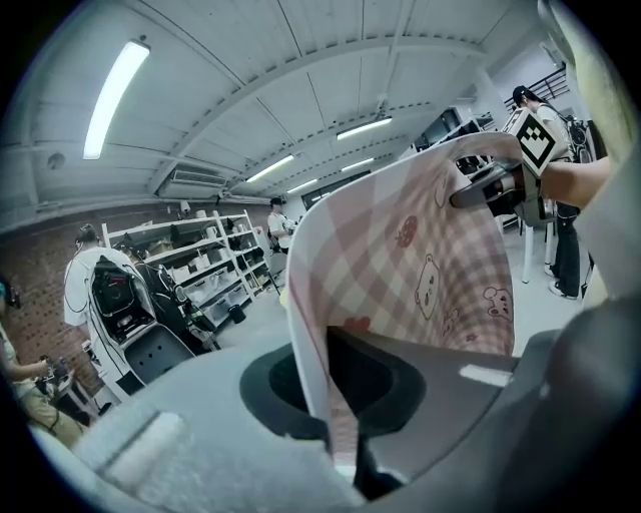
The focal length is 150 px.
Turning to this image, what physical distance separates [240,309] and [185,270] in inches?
42.57

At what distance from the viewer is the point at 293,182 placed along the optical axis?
200.99 inches

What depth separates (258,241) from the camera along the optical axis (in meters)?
3.848

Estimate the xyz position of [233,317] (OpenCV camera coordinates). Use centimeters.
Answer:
(-148.0, 104.5, 219.1)

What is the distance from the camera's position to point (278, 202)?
253.5cm

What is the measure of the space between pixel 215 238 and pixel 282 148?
2434mm

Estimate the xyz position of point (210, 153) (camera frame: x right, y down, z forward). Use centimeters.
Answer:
(-197.8, -177.4, 200.7)

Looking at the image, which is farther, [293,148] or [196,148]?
[293,148]

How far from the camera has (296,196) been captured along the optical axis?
5587 millimetres

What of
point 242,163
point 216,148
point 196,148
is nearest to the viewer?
point 196,148

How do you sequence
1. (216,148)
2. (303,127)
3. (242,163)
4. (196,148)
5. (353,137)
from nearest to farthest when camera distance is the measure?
(196,148), (216,148), (303,127), (242,163), (353,137)

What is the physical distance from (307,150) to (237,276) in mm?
3457

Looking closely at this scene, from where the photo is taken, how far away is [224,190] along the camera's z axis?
3.298 m

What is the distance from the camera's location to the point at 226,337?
6.149ft

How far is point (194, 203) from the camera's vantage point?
2.689 meters

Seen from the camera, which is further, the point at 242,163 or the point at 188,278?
the point at 242,163

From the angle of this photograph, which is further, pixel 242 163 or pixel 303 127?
pixel 242 163

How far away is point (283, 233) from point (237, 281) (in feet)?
4.919

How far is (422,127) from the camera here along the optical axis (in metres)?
3.371

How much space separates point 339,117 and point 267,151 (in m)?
1.660

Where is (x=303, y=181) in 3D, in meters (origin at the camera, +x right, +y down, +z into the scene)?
(-0.690, -2.611, 5.115)

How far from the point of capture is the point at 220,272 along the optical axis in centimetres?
236.7

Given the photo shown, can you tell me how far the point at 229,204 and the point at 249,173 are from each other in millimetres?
1184
